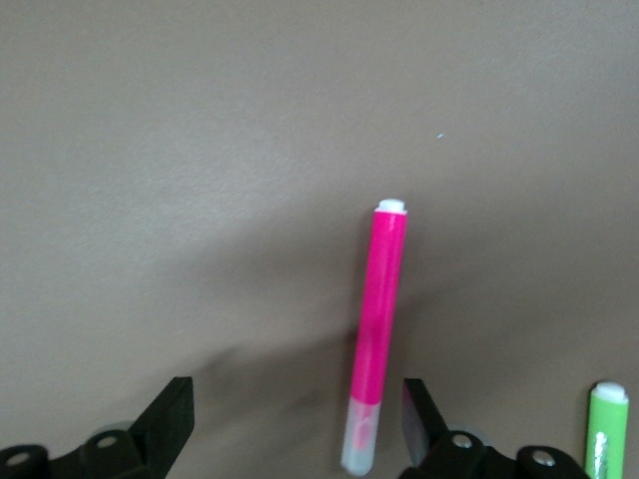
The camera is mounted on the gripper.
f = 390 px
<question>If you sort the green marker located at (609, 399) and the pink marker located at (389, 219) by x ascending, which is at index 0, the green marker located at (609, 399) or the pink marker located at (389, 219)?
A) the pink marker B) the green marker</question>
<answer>A) the pink marker</answer>
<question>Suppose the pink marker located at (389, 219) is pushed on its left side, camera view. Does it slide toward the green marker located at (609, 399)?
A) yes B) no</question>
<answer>A) yes</answer>
